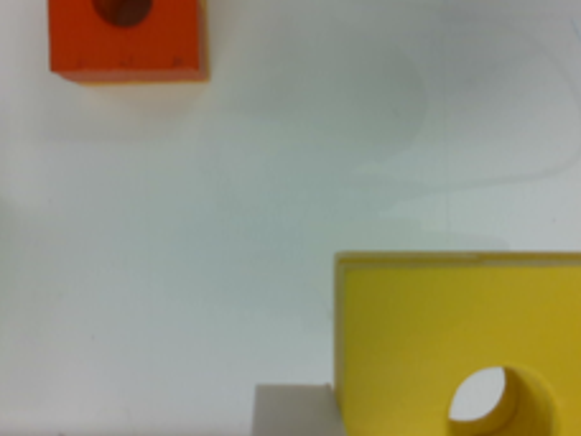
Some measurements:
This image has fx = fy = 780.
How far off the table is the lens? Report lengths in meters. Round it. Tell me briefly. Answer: It's 0.24 m up.
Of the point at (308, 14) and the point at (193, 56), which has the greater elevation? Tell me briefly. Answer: The point at (193, 56) is higher.
